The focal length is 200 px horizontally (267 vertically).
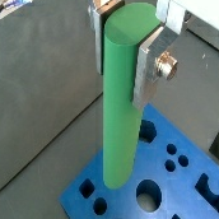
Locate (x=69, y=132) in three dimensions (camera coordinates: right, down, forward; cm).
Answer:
(-9.1, 4.0, 45.4)

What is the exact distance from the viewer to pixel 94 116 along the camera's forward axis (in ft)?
1.553

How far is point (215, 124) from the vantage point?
1.478 feet

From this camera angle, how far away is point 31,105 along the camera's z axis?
413 mm

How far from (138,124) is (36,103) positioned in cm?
30.3

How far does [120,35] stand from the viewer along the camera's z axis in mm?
124

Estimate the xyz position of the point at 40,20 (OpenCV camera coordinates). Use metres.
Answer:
(-0.143, -0.137, 0.417)

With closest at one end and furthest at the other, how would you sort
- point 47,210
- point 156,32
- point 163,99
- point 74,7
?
point 156,32 → point 47,210 → point 74,7 → point 163,99

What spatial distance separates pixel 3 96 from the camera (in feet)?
1.261

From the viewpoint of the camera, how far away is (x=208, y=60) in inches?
21.66

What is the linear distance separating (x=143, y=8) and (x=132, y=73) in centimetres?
3.6

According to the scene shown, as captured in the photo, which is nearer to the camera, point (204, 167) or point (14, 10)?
point (204, 167)

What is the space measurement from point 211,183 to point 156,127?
12.3 centimetres

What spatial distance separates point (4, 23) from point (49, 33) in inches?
3.32

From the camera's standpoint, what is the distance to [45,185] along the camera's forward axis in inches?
15.62

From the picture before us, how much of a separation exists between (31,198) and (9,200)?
43mm

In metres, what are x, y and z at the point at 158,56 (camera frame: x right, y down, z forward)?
(0.028, -0.023, 0.115)

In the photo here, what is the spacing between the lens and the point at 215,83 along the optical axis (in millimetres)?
509

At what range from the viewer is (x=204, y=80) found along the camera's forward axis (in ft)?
1.691

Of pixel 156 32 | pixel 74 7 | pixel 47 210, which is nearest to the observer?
pixel 156 32

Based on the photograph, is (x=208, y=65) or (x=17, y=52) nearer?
(x=17, y=52)

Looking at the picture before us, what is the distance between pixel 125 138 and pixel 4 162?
31.6cm

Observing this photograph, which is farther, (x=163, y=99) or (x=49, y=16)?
(x=163, y=99)
